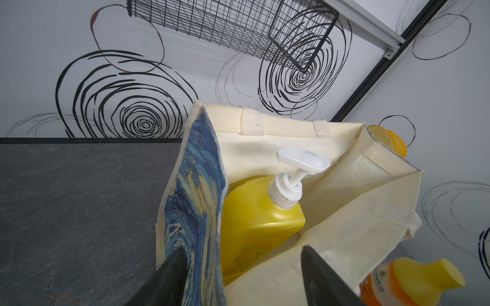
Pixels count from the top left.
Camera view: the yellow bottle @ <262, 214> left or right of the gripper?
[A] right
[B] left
[A]
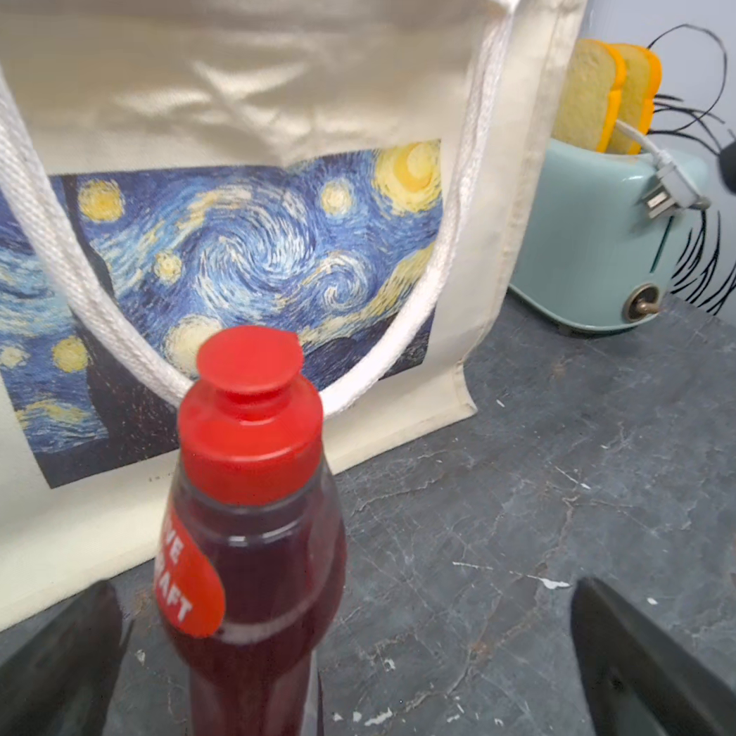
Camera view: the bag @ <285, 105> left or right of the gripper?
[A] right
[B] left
[B]
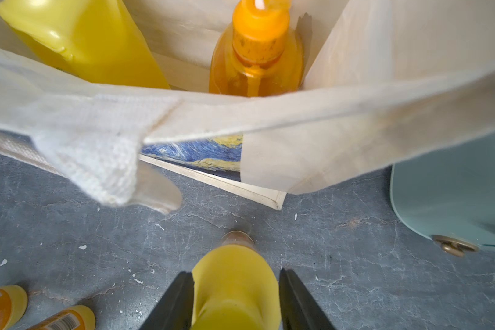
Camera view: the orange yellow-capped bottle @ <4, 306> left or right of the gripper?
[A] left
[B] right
[A]
